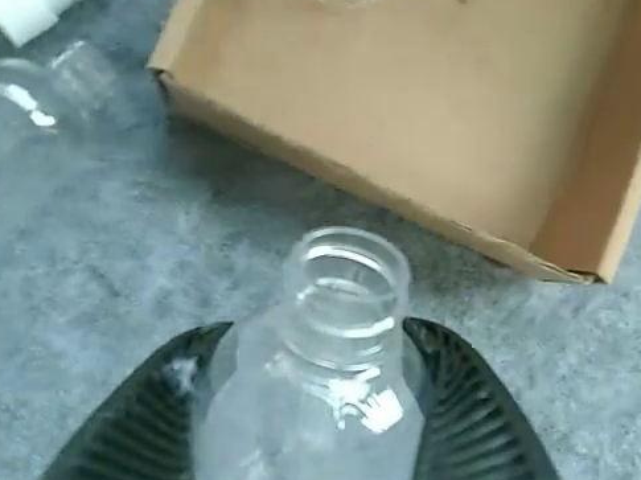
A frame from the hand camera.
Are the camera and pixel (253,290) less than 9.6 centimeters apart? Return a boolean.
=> False
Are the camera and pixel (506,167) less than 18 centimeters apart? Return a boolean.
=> False
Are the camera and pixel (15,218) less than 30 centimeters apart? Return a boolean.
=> True
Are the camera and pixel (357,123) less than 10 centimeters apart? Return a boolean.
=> False
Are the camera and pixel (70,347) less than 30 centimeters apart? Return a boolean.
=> True
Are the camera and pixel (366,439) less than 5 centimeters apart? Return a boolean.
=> False
